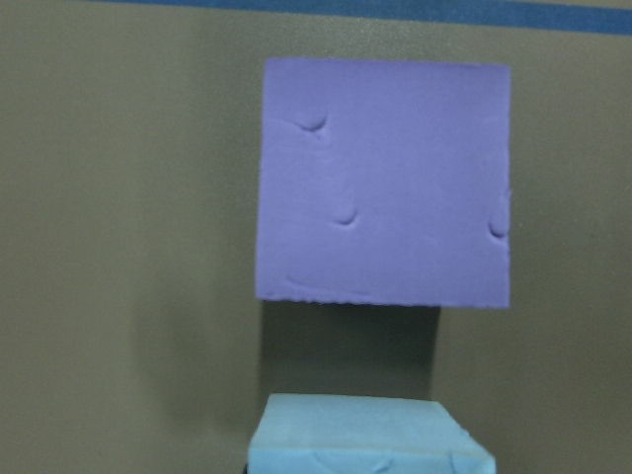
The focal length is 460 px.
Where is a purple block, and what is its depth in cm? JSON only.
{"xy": [385, 190], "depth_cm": 11.0}
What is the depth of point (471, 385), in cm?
16.6
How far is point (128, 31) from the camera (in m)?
0.173
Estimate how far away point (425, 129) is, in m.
0.111
